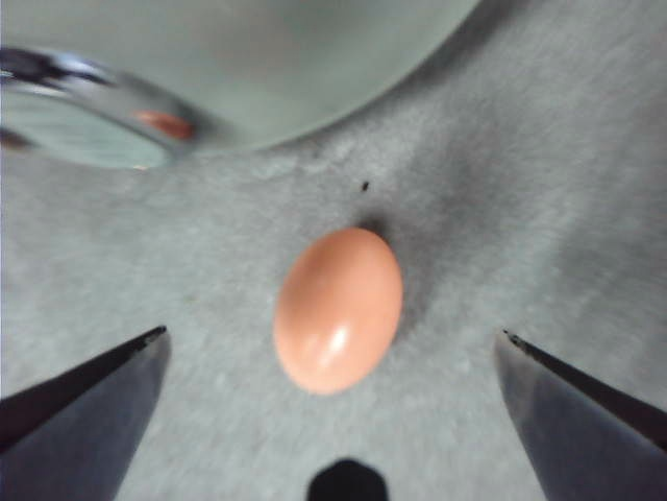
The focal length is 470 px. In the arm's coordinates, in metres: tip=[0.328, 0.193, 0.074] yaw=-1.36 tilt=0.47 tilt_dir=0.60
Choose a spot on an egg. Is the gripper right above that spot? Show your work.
Egg: at (340, 309)
Spot straight below the gripper: (350, 333)
Offset right in the picture ≈ -0.002 m
Offset up in the picture ≈ 0.008 m
Picture right, in the arm's axes = (cos(yaw), sin(yaw)) = (cos(-1.36), sin(-1.36)) = (0.209, -0.978)
Picture up, in the arm's axes = (-sin(yaw), cos(yaw)) = (0.978, 0.209)
Move = offset right × picture right + offset up × picture up = -0.002 × (0.209, -0.978) + 0.008 × (0.978, 0.209) = (0.007, 0.004) m
Goal = tip + move = (0.328, 0.193) + (0.007, 0.004) = (0.335, 0.197) m
Distance to move = √(0.007² + 0.004²) = 0.008 m
Lined up (within 0.02 m)? 0.008 < 0.02, so yes
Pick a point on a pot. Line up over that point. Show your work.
Pot: at (313, 64)
Spot straight below the gripper: (350, 333)
Offset right in the picture ≈ -0.001 m
Offset up in the picture ≈ 0.067 m
Picture right, in the arm's axes = (cos(yaw), sin(yaw)) = (cos(-1.36), sin(-1.36)) = (0.209, -0.978)
Picture up, in the arm's axes = (-sin(yaw), cos(yaw)) = (0.978, 0.209)
Move = offset right × picture right + offset up × picture up = -0.001 × (0.209, -0.978) + 0.067 × (0.978, 0.209) = (0.065, 0.015) m
Goal = tip + move = (0.328, 0.193) + (0.065, 0.015) = (0.393, 0.208) m
Distance to move = √(0.065² + 0.015²) = 0.067 m
Already lined up (within 0.02 m)? 0.067 ≥ 0.02, so no
